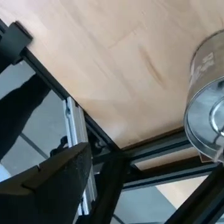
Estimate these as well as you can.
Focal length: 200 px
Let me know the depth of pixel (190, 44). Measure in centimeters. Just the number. 18.5
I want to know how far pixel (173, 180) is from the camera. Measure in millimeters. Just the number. 287
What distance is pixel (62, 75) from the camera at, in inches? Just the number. 10.7
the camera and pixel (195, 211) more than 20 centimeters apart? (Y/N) N
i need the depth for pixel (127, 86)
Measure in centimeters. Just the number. 24.4
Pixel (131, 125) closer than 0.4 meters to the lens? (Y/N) Y
